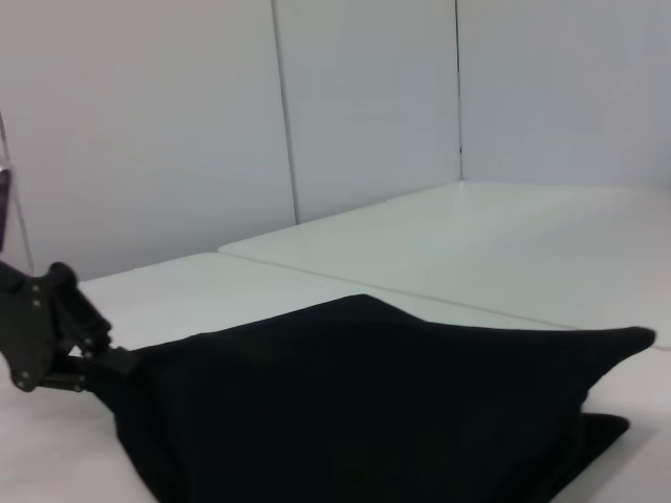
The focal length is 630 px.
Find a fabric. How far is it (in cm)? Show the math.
Position in the image: (350, 398)
Edge pixels: (101, 399), (584, 399)
Size in the image = 584 - 101 = 483 px
Physical size ~ 31.8 cm
Depth = focal length * physical size / size in the image = 630 * 31.8 / 483 = 41.5 cm
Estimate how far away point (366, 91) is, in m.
1.11
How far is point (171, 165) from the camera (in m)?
0.93
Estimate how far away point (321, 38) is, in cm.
103.9
